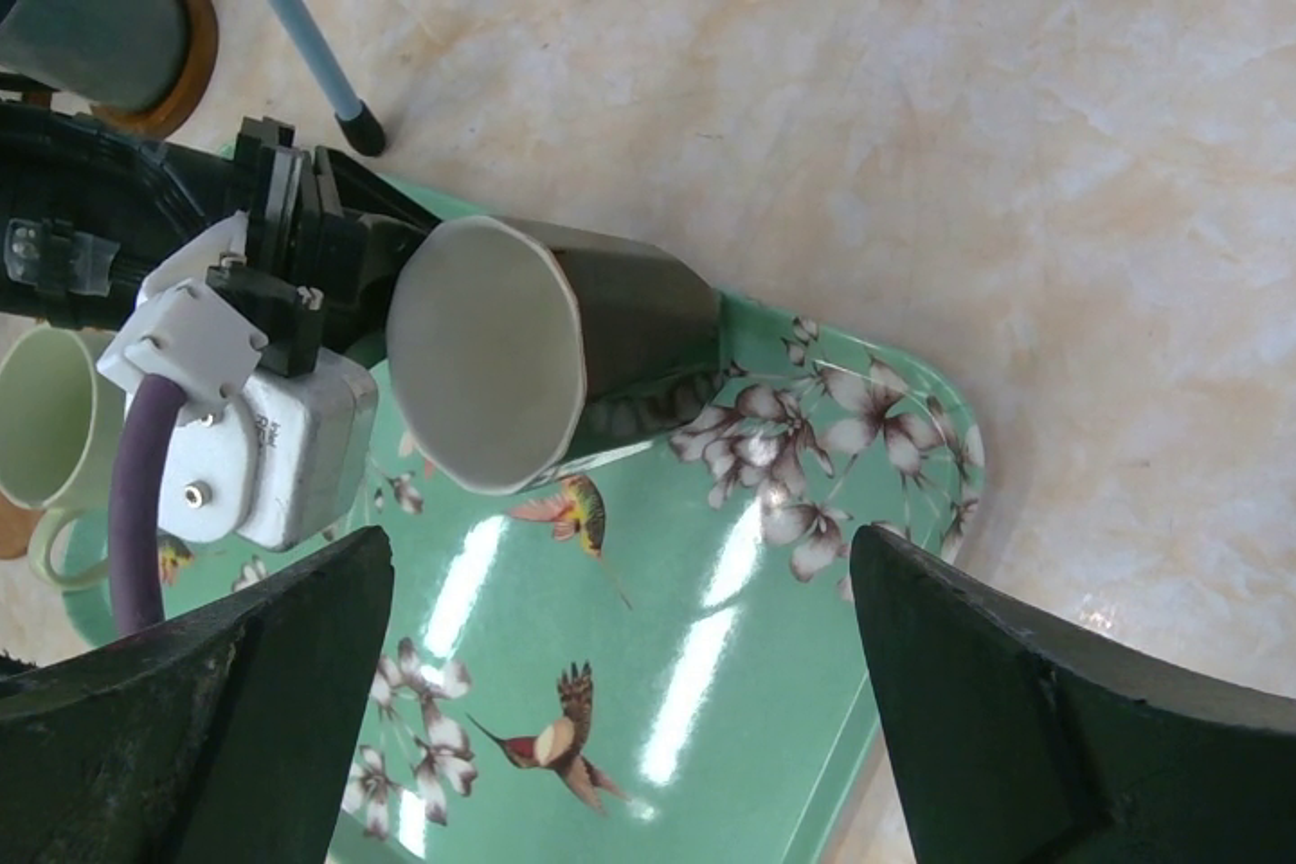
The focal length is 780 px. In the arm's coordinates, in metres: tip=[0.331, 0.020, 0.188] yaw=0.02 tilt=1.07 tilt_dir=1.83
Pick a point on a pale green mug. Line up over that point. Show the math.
Pale green mug: at (54, 405)
Spot straight below the gripper: (794, 550)
Gap right in the picture ≈ -0.362 m
Gap up in the picture ≈ 0.070 m
Picture right, in the arm's axes = (cos(yaw), sin(yaw)) = (cos(0.02), sin(0.02)) = (1.000, 0.020)
Picture up, in the arm's axes = (-sin(yaw), cos(yaw)) = (-0.020, 1.000)
Move = gap right × picture right + gap up × picture up = -0.362 × (1.000, 0.020) + 0.070 × (-0.020, 1.000) = (-0.363, 0.063) m
Target = tip + move = (0.331, 0.020) + (-0.363, 0.063) = (-0.032, 0.083) m
Length of the move = √((-0.363)² + 0.063²) = 0.368 m
Lined up before moving (within 0.02 m)? 0.368 ≥ 0.02, so no
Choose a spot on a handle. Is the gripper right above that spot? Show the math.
Handle: at (60, 517)
Spot straight below the gripper: (794, 550)
Gap right in the picture ≈ -0.334 m
Gap up in the picture ≈ 0.013 m
Picture right, in the arm's axes = (cos(yaw), sin(yaw)) = (cos(0.02), sin(0.02)) = (1.000, 0.020)
Picture up, in the arm's axes = (-sin(yaw), cos(yaw)) = (-0.020, 1.000)
Move = gap right × picture right + gap up × picture up = -0.334 × (1.000, 0.020) + 0.013 × (-0.020, 1.000) = (-0.334, 0.006) m
Target = tip + move = (0.331, 0.020) + (-0.334, 0.006) = (-0.003, 0.026) m
Length of the move = √((-0.334)² + 0.006²) = 0.334 m
Lined up (within 0.02 m)? 0.334 ≥ 0.02, so no
